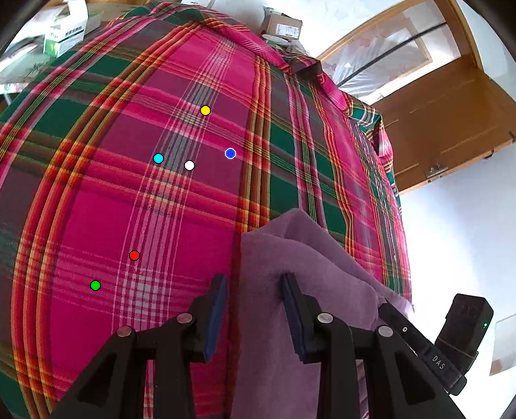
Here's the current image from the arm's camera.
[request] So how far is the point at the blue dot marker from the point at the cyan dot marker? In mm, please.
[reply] 63
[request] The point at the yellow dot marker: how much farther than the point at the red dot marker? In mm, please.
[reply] 72
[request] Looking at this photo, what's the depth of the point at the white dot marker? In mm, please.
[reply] 141
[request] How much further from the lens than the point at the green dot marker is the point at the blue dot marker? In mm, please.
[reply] 92
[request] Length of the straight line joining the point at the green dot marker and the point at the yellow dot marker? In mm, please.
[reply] 165
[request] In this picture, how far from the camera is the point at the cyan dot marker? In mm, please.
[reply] 127
